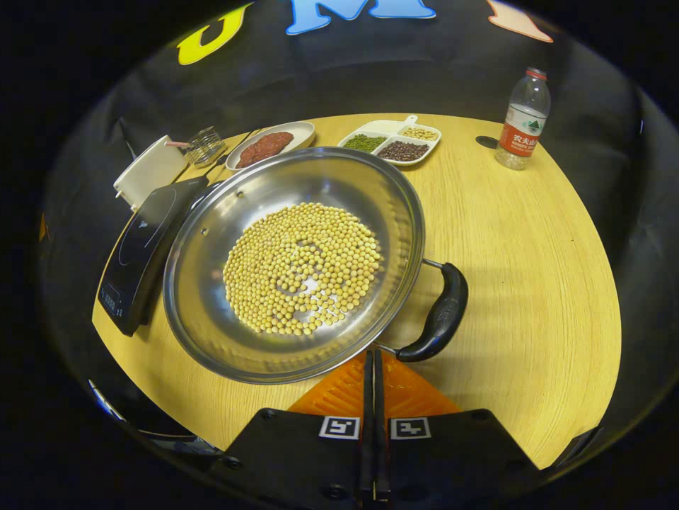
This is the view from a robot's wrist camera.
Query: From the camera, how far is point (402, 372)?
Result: The camera is 10.5 cm from point (402, 372).
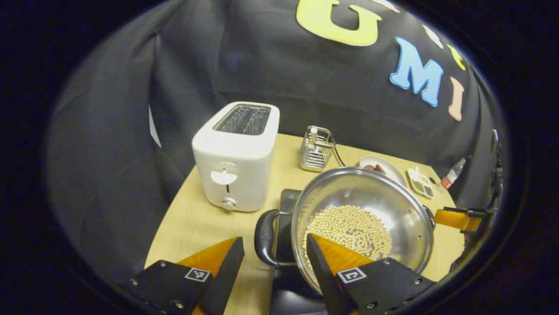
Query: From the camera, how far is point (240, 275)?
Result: The camera is 18.3 cm from point (240, 275).
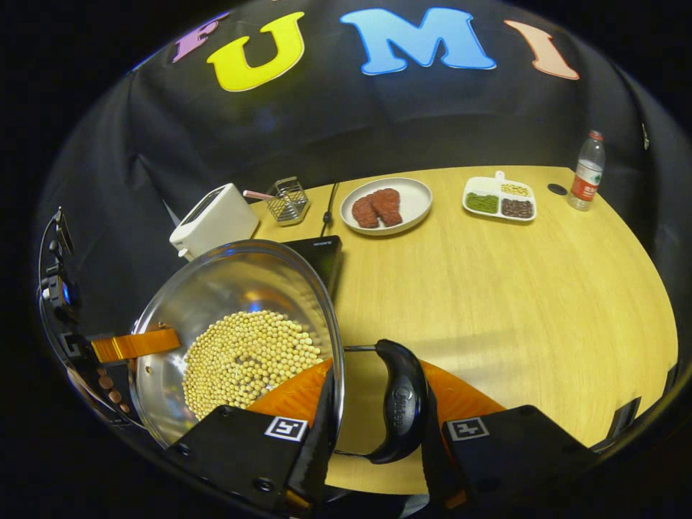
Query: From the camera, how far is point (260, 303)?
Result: The camera is 23.9 cm from point (260, 303).
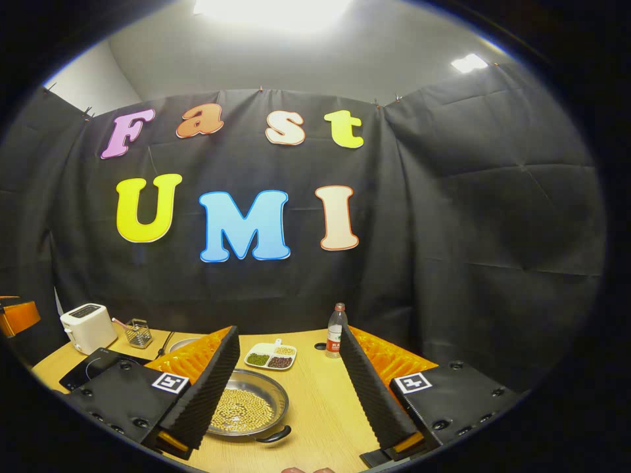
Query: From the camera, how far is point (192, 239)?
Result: The camera is 73.1 cm from point (192, 239).
